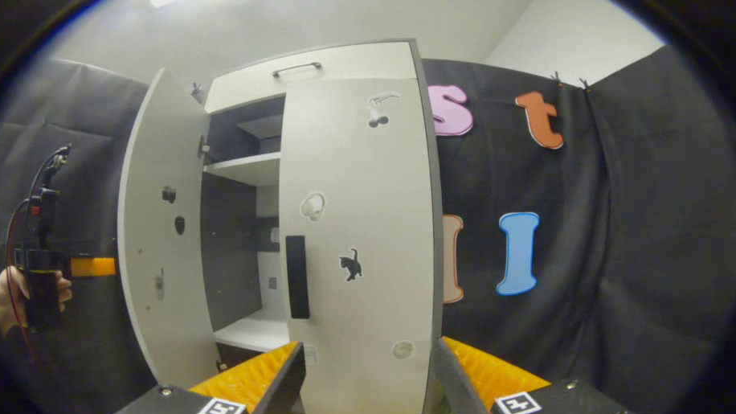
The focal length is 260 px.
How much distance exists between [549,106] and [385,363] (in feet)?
3.729

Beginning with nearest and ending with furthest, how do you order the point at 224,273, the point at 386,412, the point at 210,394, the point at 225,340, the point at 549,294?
the point at 210,394 → the point at 386,412 → the point at 225,340 → the point at 224,273 → the point at 549,294

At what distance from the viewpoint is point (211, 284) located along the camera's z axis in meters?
0.479

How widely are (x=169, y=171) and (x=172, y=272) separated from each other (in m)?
0.216

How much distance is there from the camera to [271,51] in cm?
145.2

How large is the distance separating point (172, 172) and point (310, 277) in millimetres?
353

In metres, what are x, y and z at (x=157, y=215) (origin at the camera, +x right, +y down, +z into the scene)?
(-0.369, 0.001, 0.344)

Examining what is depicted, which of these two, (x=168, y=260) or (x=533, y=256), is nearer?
(x=168, y=260)

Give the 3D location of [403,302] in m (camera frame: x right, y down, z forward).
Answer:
(0.059, 0.173, 0.385)

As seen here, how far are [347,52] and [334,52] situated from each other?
3.1 centimetres

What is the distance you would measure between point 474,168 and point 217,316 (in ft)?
2.909

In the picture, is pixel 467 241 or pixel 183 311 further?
pixel 467 241

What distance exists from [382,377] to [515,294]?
0.628 metres

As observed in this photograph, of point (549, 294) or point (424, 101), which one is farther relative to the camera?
point (549, 294)

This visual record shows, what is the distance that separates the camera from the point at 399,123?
0.432 m

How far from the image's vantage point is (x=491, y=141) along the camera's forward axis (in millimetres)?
798

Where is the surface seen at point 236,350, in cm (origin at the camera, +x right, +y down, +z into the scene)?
(-32.6, 38.7, 47.9)

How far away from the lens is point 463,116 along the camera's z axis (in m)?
0.816

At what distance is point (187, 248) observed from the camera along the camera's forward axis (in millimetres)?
418

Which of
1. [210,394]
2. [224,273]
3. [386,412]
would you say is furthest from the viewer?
[224,273]

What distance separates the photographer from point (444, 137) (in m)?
0.816

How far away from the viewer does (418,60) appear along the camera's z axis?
47.3cm

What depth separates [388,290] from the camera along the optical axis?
15.35 inches
